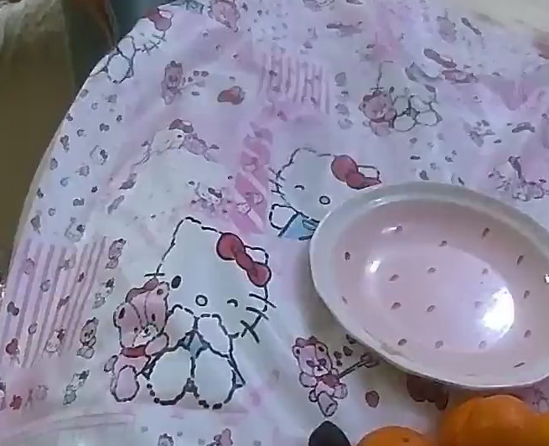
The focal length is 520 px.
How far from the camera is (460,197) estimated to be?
404mm

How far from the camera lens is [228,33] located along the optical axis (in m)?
0.58

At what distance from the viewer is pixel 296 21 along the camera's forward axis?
0.70 metres

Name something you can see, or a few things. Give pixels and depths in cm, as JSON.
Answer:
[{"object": "pink plate", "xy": [452, 285], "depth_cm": 35.6}, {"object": "cloth", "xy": [221, 134], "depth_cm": 46.9}]

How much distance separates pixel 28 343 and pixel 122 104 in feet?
0.80

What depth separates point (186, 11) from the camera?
1.821 feet

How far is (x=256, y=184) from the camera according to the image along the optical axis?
41.1cm

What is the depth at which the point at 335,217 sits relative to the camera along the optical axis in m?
0.38

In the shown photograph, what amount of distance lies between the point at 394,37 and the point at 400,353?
506mm

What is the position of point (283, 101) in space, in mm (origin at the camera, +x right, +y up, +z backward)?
(8, 128, -532)

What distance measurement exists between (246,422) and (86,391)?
0.303ft

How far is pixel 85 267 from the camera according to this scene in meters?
0.36

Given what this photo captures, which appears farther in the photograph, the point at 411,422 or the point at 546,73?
the point at 546,73

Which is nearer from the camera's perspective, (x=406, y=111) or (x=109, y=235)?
(x=109, y=235)

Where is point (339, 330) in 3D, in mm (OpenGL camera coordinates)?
(40, -66, -311)

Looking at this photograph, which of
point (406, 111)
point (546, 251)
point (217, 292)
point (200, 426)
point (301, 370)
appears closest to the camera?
point (200, 426)

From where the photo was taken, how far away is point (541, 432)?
0.688 feet

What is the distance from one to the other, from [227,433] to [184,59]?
407mm
